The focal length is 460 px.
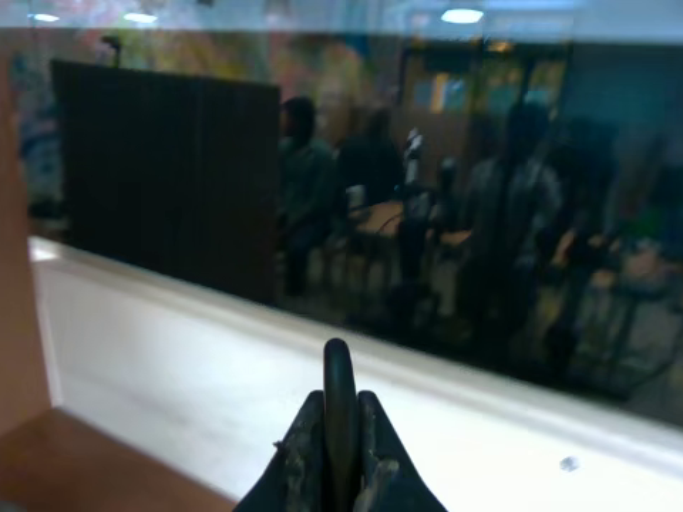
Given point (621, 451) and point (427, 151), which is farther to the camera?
point (427, 151)

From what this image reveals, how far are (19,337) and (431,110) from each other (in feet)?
3.240

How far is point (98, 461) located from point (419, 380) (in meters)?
0.721

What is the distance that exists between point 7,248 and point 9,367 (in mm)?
261

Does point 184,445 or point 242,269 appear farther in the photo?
point 242,269

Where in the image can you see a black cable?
(337,370)

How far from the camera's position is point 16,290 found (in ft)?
3.152

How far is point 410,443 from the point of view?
67.0 cm

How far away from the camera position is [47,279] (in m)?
0.985

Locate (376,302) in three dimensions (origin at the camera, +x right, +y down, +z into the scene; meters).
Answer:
(0.079, 0.104, 1.039)

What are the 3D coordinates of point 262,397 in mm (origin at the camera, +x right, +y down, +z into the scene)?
(-133, 239, 781)

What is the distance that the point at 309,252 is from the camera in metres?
1.122

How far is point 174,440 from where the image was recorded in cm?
91.6

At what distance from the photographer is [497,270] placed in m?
0.898

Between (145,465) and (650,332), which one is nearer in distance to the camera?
(650,332)

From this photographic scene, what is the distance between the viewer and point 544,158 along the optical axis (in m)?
0.819

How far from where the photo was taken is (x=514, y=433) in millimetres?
597

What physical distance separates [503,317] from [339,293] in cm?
36.7
